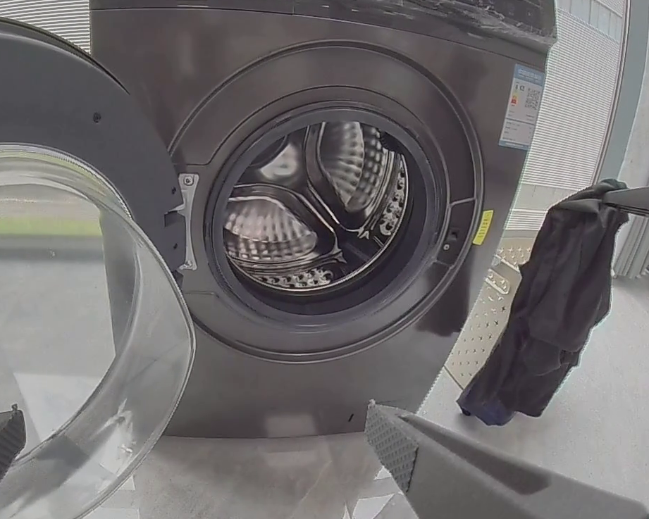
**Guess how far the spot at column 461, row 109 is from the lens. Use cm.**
approx. 45.9 cm

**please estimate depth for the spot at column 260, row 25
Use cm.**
approx. 33.2 cm

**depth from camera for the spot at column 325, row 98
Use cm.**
approx. 40.6 cm

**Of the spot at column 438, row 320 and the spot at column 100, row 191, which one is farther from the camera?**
the spot at column 438, row 320

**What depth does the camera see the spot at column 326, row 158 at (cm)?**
approx. 74.7 cm

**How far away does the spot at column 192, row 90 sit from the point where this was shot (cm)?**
approx. 34.5 cm

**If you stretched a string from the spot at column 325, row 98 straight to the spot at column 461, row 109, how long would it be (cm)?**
approx. 18.2 cm

